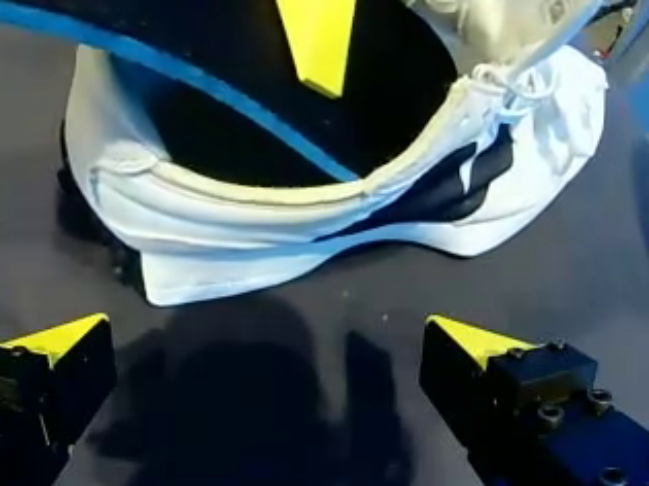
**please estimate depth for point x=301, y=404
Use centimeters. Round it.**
Roughly 19 cm

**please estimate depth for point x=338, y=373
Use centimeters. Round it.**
Roughly 19 cm

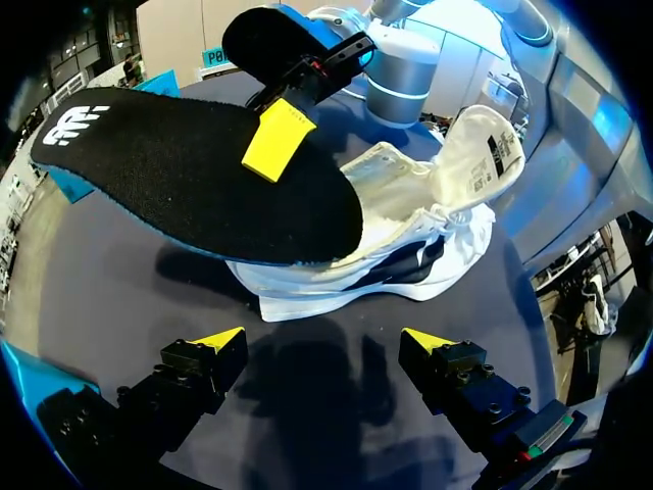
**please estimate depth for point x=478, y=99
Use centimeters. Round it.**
Roughly 164 cm

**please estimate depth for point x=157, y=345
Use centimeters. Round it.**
Roughly 16 cm

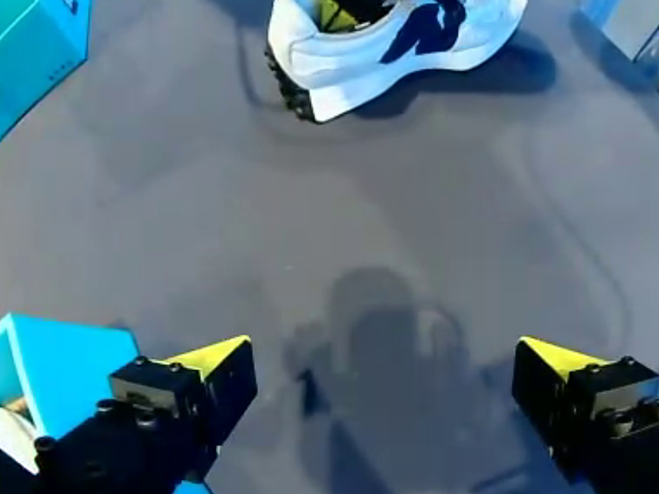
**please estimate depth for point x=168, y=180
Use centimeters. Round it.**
Roughly 34 cm

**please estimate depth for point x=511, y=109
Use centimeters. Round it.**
Roughly 30 cm

